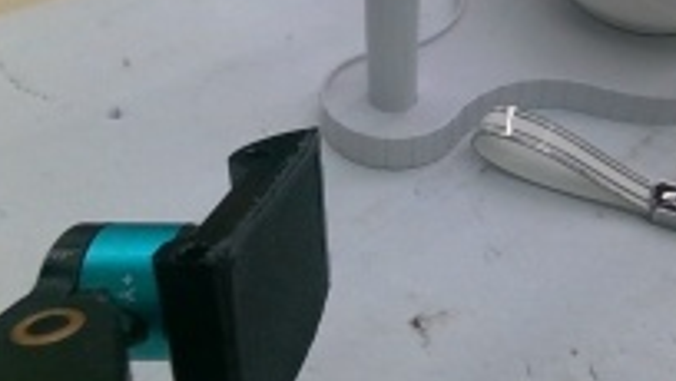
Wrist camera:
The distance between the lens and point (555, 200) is 27 centimeters.
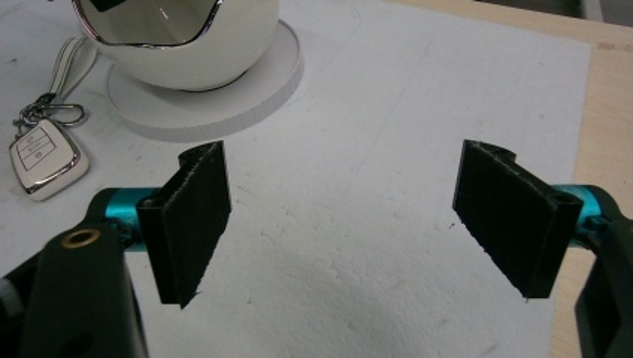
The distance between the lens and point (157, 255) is 7 centimeters.
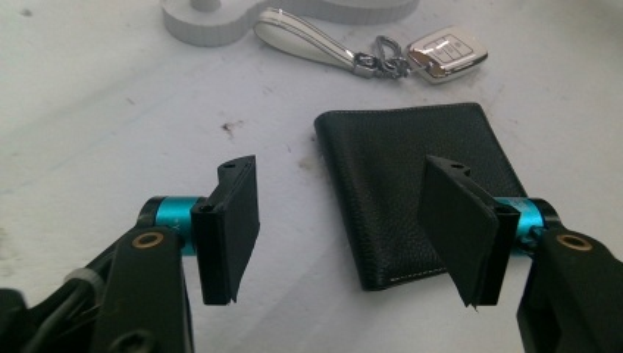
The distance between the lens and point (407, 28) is 27 centimeters.
